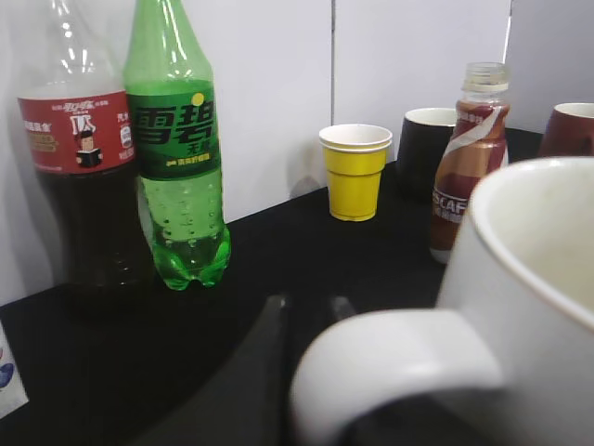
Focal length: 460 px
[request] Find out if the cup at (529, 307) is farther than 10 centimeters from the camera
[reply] No
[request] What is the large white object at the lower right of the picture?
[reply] It looks like a white mug with a handle, very close to the camera.
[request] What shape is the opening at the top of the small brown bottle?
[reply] Round.
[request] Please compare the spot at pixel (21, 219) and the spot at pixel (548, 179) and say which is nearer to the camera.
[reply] The spot at pixel (548, 179)
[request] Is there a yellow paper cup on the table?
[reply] Yes, there is.
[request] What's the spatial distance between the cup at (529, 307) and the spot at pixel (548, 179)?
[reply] 5.1 centimeters
